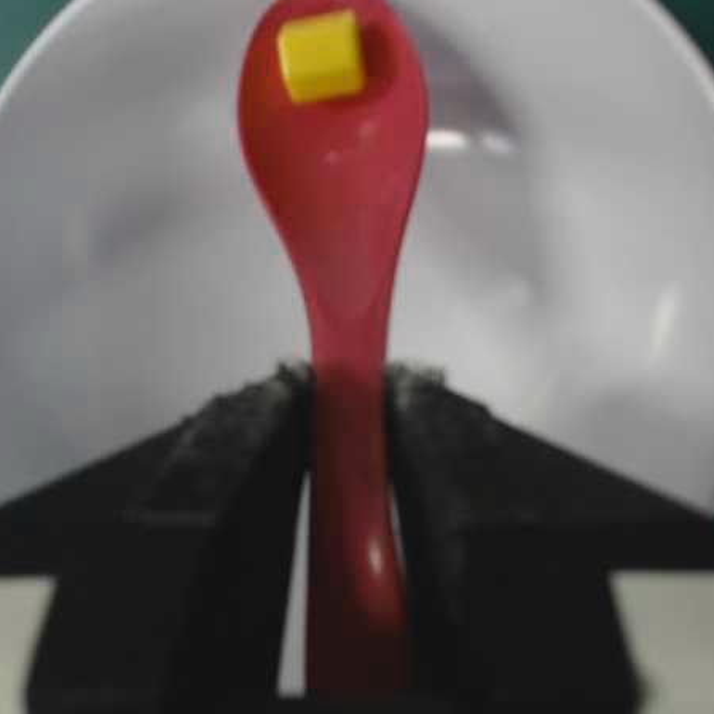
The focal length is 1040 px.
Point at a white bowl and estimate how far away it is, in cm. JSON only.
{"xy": [585, 282], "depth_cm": 22.6}
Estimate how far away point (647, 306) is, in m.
0.209
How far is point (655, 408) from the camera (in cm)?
20.5
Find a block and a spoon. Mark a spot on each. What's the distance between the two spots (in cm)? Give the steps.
Block: at (321, 45), depth ≈ 18.0 cm
Spoon: at (333, 164), depth ≈ 17.9 cm
Difference in the image plane ≈ 2.1 cm
Depth difference = 18.0 - 17.9 = 0.1 cm
Distance = sqrt(difference in the image plane^2 + depth difference^2) = sqrt(2.1^2 + 0.1^2) = 2.1 cm
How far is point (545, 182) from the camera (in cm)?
22.7
